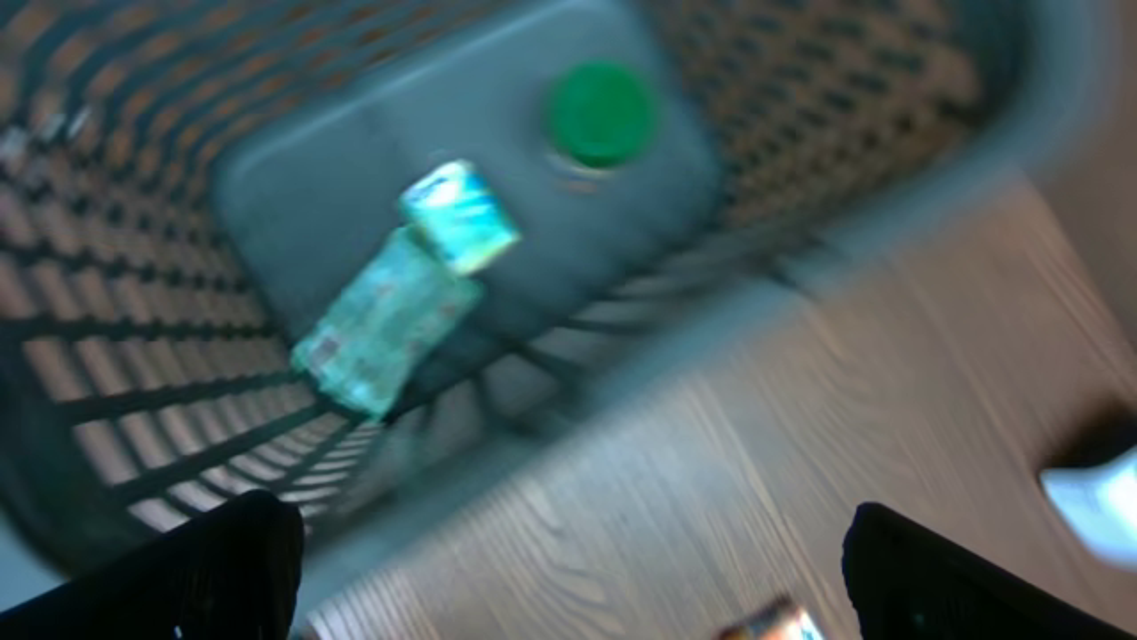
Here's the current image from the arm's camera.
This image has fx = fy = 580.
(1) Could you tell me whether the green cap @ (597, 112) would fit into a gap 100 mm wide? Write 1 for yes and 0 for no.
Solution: 1
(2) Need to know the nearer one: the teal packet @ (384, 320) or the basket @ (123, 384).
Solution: The basket sits closer.
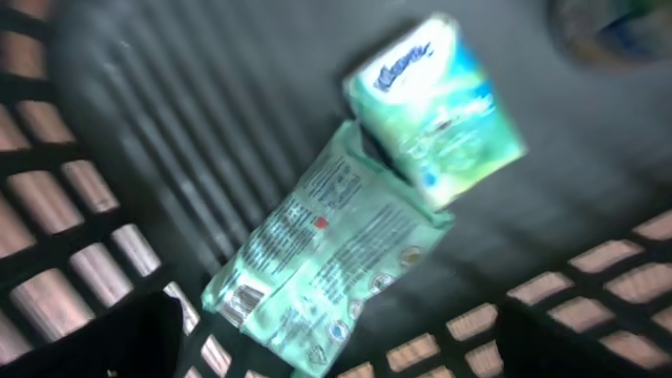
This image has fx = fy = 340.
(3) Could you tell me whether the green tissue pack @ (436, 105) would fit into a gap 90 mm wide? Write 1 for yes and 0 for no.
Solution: 1
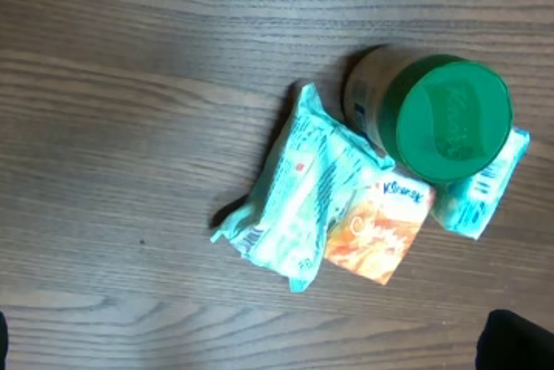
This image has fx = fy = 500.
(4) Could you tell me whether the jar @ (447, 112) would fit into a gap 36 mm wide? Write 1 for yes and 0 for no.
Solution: 0
